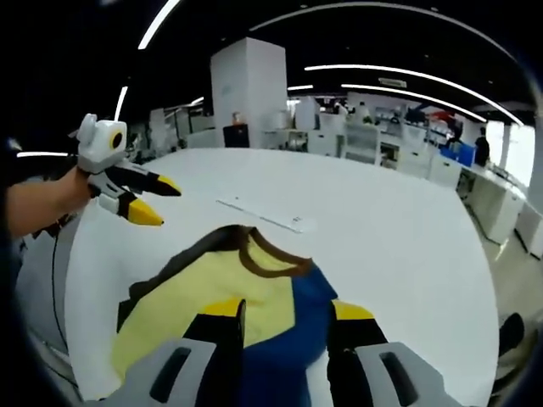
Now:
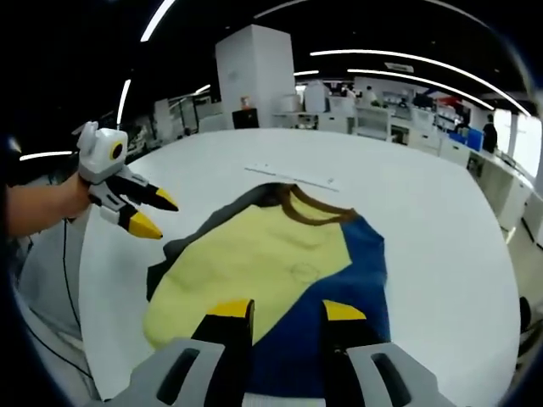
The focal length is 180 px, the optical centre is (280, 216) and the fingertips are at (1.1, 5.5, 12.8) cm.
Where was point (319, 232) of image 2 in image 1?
[269, 286]
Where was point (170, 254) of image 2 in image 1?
[132, 299]
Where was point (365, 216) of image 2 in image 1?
[323, 266]
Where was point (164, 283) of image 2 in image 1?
[125, 327]
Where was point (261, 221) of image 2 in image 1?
[214, 271]
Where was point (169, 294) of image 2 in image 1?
[129, 339]
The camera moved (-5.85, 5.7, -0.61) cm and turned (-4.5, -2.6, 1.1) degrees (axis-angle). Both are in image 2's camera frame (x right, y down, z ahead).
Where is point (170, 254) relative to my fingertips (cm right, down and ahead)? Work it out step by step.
Same point in image 1: (132, 299)
Lens distortion: too large to triangulate
Depth ≈ 19.1 cm
Right of the camera ≈ -13.6 cm
Down from the camera ≈ 4.7 cm
From the fingertips = (right, down, depth) - fingertips = (-13.6, 4.7, 19.1) - (1.1, 5.5, 12.8) = (-14.7, -0.8, 6.3) cm
Between the fingers? no
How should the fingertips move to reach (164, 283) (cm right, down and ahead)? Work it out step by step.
Same point in image 1: (125, 327)
Lens distortion: too large to triangulate
Depth ≈ 15.1 cm
Right of the camera ≈ -12.2 cm
Down from the camera ≈ 7.0 cm
From the fingertips = (right, down, depth) - fingertips = (-12.2, 7.0, 15.1) - (1.1, 5.5, 12.8) = (-13.3, 1.5, 2.3) cm
Between the fingers? no
